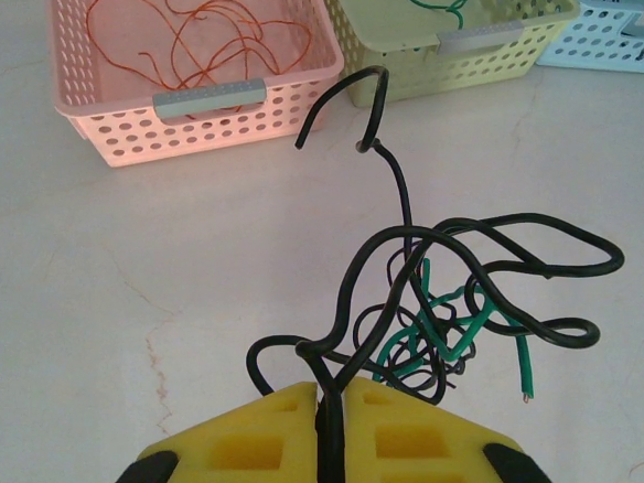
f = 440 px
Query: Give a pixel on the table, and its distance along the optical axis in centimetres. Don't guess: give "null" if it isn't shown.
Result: (103, 286), 33.0 cm
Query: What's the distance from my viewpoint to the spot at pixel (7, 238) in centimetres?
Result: approximately 33.9 cm
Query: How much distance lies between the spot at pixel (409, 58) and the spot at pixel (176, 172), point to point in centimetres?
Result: approximately 22.0 cm
